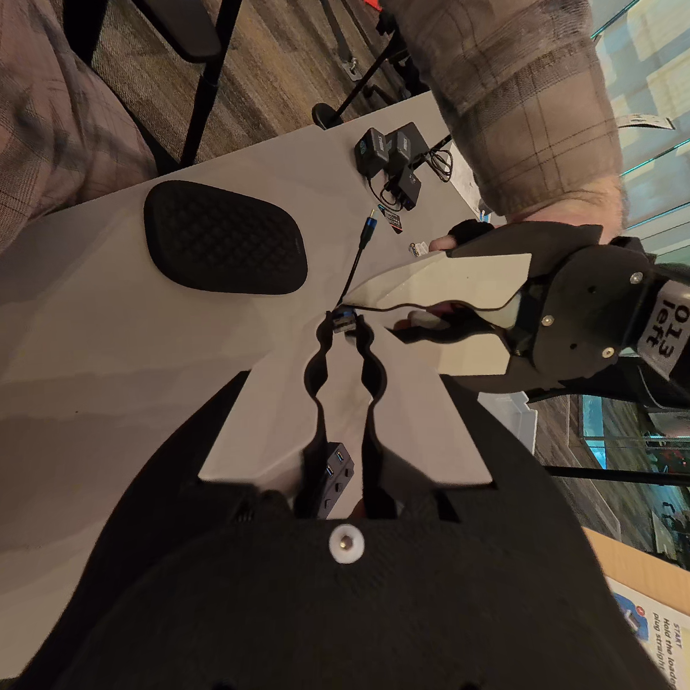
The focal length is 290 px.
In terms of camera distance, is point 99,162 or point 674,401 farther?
point 674,401

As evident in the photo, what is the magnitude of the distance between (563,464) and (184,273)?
11.112ft

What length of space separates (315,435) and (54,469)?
0.27 meters

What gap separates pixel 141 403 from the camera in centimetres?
26.3

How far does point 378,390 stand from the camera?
0.10 metres

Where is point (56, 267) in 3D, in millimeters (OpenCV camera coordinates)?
(-249, -67, 249)

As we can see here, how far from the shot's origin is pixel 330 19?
2.04 meters

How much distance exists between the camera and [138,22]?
1.15 m

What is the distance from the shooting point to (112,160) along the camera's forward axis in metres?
0.32

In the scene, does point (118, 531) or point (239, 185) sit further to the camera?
point (239, 185)

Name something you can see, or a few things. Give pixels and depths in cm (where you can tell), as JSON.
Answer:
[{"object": "window", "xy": [649, 56]}, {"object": "sleeve", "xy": [523, 104], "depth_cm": 17.7}]

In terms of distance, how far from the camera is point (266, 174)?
417 mm

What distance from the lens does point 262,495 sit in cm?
6.0

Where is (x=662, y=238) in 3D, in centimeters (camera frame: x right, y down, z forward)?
(409.4, -138.0, 373.7)

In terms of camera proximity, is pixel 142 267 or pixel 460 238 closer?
pixel 460 238

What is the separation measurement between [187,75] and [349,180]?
1.27 meters

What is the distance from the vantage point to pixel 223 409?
0.08m

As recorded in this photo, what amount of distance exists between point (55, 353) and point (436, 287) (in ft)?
0.98
